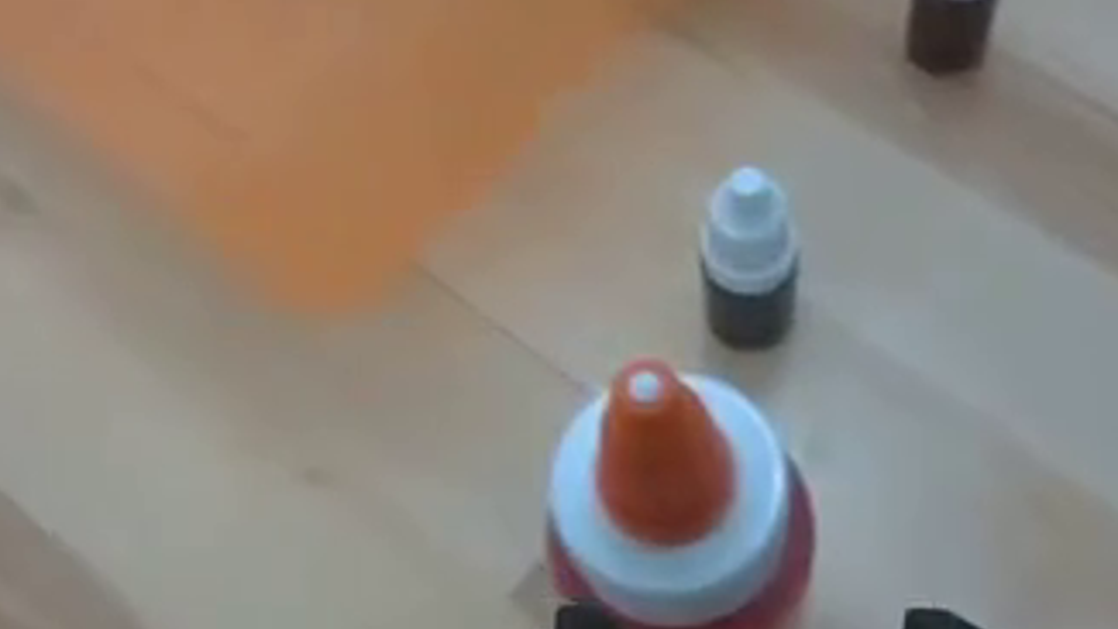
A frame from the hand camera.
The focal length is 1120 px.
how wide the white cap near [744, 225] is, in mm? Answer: 16 millimeters
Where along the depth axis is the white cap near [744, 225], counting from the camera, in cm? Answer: 19.8 centimeters
